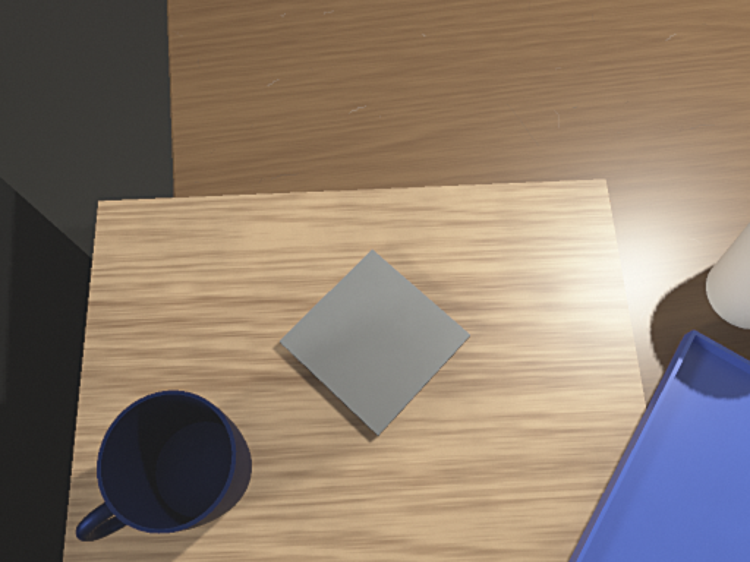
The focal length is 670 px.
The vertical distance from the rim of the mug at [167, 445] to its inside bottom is 8.6 cm.
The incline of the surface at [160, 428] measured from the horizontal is 84°.
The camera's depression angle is 71°.
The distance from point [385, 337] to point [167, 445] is 17.9 cm.
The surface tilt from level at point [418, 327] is 0°.
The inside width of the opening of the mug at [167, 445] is 7.9 cm.
